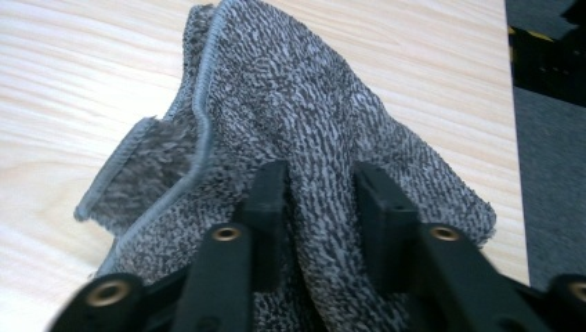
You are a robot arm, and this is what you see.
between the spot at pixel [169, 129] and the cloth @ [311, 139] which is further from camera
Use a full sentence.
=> Of the pair the spot at pixel [169, 129] and the cloth @ [311, 139], the one farther out is the spot at pixel [169, 129].
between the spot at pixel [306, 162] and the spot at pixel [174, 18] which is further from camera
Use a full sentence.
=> Of the pair the spot at pixel [306, 162] and the spot at pixel [174, 18], the one farther out is the spot at pixel [174, 18].
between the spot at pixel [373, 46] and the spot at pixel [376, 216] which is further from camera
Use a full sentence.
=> Of the pair the spot at pixel [373, 46] and the spot at pixel [376, 216], the one farther out is the spot at pixel [373, 46].
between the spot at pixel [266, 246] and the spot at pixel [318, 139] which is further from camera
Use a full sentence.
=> Of the pair the spot at pixel [266, 246] and the spot at pixel [318, 139], the one farther out is the spot at pixel [318, 139].
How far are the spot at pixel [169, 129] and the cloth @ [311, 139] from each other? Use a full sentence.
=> The 3D distance between the spot at pixel [169, 129] and the cloth @ [311, 139] comes to 6.8 centimetres.
